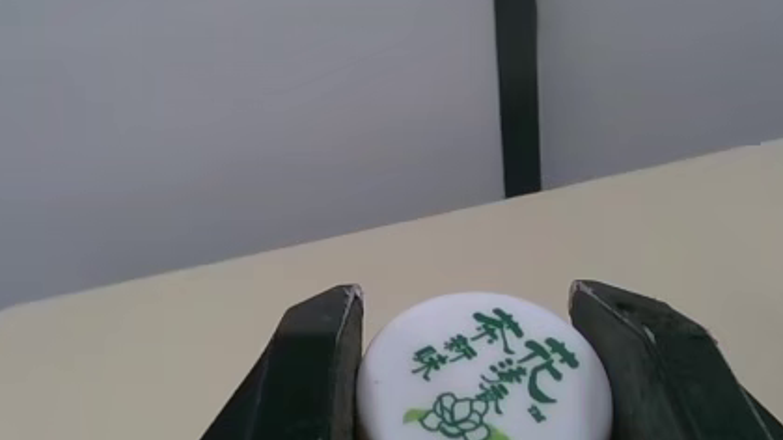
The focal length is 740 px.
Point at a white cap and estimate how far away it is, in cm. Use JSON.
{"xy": [483, 392], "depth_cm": 7.9}
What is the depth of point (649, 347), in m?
0.07
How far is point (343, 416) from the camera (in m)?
0.07
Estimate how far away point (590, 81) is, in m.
0.79
